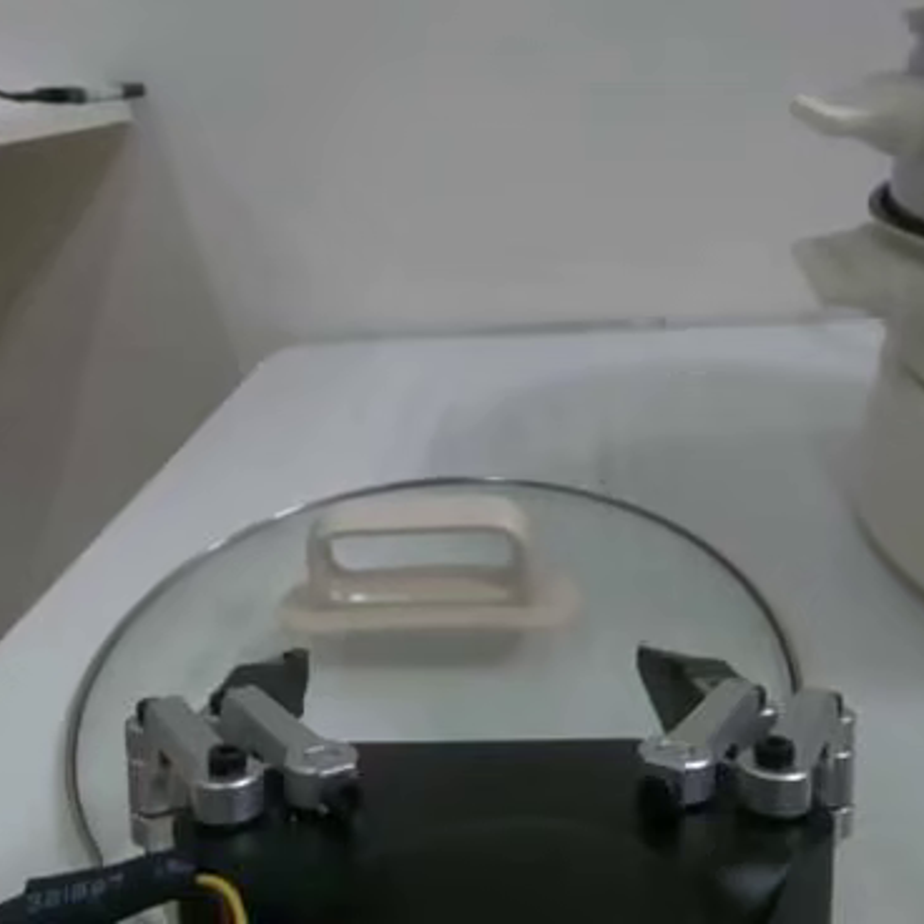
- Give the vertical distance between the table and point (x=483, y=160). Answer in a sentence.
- Its height is 13.8 centimeters.
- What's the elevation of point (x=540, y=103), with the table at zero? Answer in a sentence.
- Its height is 17.5 centimeters.
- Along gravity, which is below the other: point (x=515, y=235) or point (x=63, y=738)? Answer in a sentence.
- It's point (x=63, y=738).
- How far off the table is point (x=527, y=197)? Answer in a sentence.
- Its height is 10.7 centimeters.
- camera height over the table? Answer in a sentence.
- The camera is at 22.9 centimeters.
